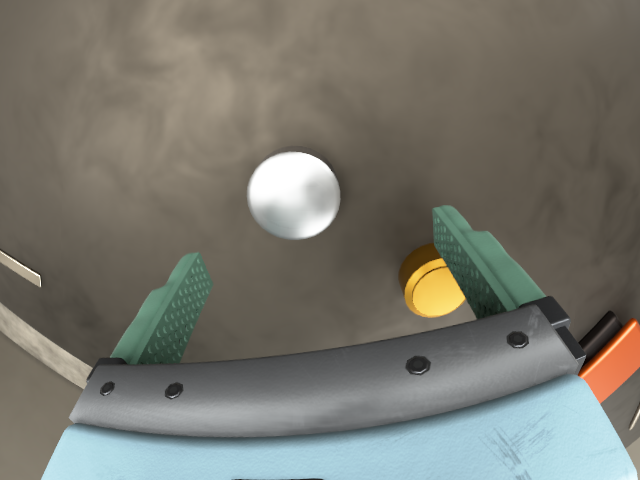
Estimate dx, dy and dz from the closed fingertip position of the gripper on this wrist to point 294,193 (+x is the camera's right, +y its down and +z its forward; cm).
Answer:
(-1.3, -3.1, 3.8)

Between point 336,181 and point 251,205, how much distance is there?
5.3cm

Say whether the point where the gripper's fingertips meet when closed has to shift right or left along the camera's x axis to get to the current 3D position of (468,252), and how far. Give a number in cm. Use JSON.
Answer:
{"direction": "right", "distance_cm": 5.3}

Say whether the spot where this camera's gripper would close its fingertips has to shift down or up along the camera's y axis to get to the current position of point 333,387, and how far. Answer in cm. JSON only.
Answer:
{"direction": "down", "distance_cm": 2.3}

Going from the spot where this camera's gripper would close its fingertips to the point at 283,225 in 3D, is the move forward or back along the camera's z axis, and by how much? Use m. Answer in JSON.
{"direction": "forward", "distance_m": 0.047}

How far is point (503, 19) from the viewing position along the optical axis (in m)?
0.154

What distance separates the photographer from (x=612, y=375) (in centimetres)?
27.6

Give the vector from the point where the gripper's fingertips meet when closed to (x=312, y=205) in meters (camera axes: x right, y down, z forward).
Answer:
(-0.002, -0.024, 0.041)

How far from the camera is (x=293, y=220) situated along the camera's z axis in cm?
19.8

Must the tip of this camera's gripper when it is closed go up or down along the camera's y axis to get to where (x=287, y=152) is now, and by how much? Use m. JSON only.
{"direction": "up", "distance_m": 0.053}

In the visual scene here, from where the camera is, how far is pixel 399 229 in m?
0.224

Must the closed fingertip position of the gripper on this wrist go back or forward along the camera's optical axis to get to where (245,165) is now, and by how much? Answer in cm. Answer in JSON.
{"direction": "forward", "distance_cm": 5.0}

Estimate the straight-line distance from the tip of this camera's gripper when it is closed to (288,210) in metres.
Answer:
0.051

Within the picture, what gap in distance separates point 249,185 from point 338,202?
0.054m

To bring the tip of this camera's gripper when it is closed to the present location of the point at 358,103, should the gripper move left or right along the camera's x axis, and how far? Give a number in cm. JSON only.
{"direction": "right", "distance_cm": 2.5}

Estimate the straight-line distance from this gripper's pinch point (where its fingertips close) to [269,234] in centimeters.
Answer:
8.0

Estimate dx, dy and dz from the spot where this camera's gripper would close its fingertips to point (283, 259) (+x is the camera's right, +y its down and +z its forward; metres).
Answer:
(-0.024, 0.010, 0.082)

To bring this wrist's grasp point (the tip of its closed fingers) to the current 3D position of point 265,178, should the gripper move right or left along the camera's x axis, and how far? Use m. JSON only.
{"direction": "left", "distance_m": 0.029}

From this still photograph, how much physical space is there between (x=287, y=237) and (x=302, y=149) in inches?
2.16

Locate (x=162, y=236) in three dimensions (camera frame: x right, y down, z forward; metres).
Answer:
(-0.117, -0.003, 0.226)
